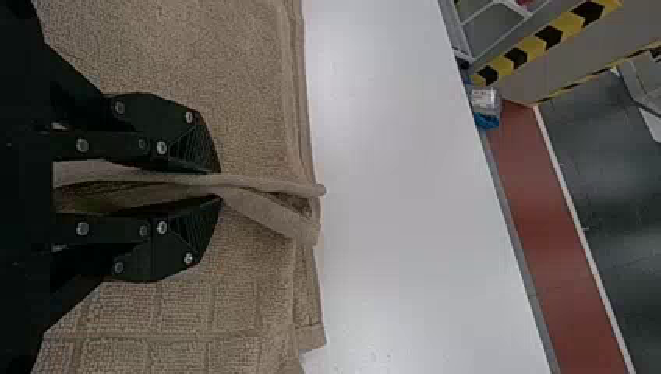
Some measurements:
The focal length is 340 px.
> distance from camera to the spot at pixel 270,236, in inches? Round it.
9 inches.
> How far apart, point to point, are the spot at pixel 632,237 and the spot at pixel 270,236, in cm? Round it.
406 centimetres.
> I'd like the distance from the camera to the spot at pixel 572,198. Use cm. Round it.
266 centimetres.
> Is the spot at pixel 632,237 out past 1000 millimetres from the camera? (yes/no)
Yes.
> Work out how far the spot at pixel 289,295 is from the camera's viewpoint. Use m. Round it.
0.22 metres.
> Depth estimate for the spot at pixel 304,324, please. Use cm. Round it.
23 centimetres.
